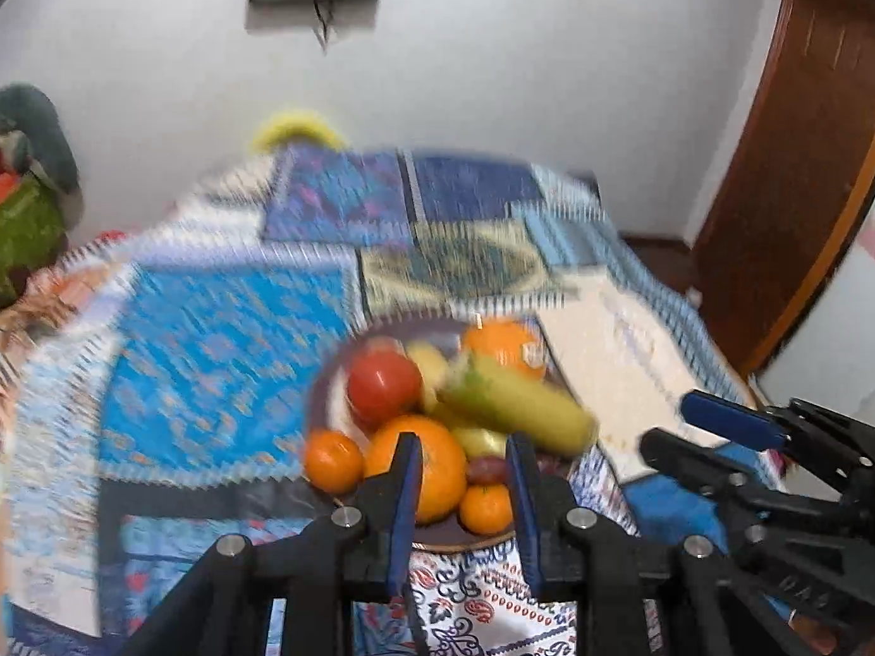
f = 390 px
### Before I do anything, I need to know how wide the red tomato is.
approximately 4.6 centimeters

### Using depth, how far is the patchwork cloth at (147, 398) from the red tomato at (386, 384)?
approximately 19.7 centimeters

